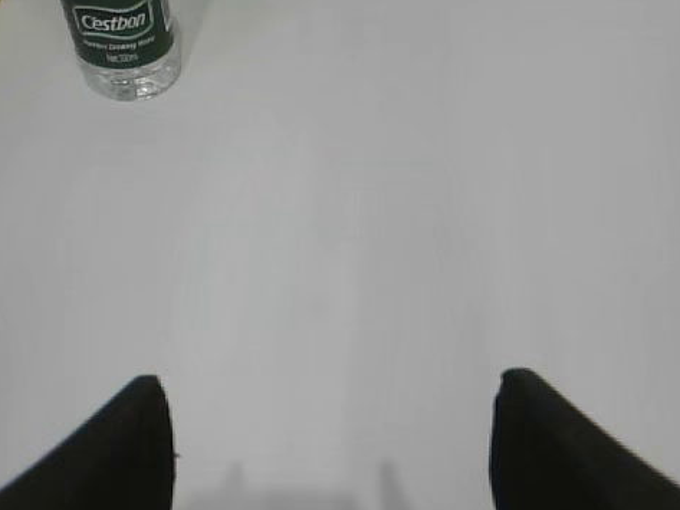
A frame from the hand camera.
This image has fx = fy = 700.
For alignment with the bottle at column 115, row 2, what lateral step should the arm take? For the bottle at column 115, row 2: 10.9 centimetres to the left.
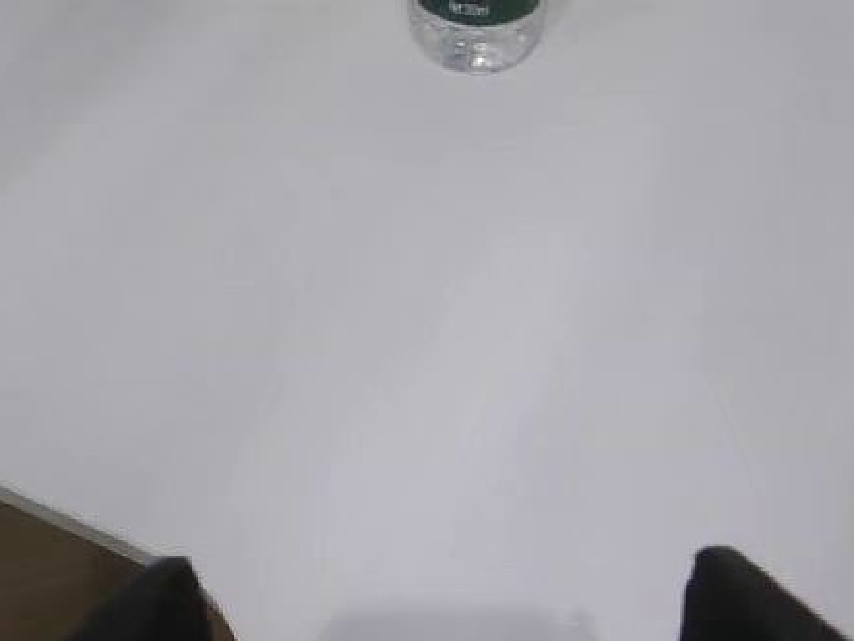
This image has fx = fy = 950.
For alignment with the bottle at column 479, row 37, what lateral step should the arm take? For the bottle at column 479, row 37: 1.9 centimetres to the right.
